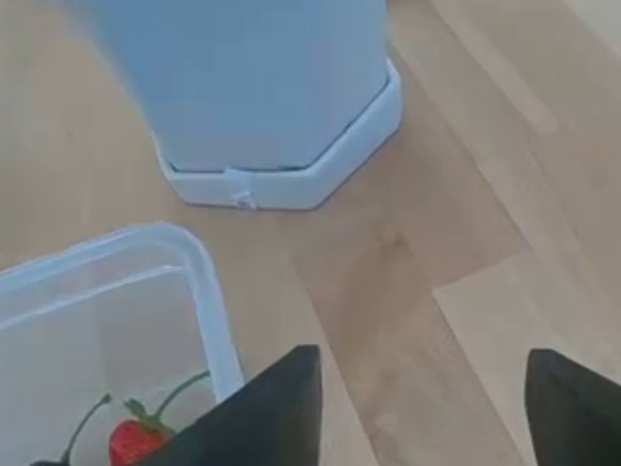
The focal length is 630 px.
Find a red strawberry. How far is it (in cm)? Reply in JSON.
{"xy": [141, 434], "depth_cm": 22.8}
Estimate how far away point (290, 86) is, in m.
0.233
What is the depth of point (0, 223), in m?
0.317
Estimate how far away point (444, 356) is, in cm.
24.1
